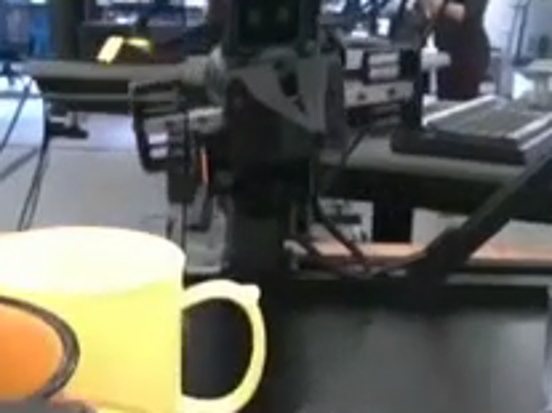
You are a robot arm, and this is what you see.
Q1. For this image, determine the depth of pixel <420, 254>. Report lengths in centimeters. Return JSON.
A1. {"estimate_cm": 76.4}

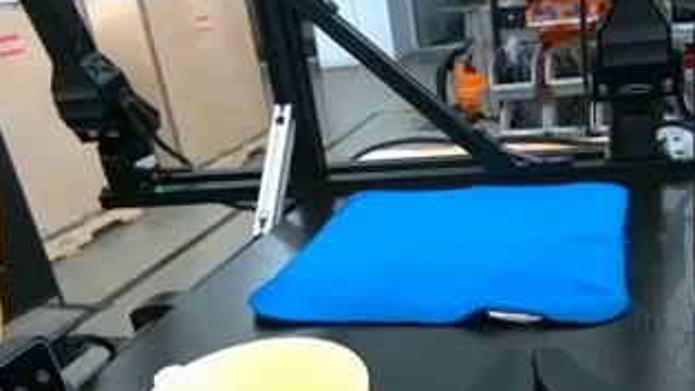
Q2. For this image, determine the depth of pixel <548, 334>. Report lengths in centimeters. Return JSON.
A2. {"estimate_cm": 43.1}

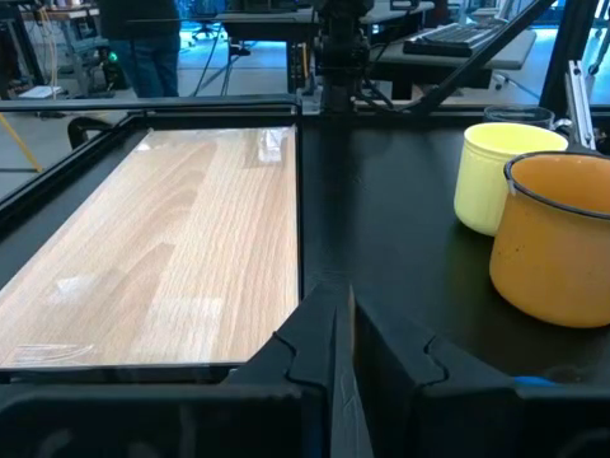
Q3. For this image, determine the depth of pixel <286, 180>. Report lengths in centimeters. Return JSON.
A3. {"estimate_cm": 42.1}

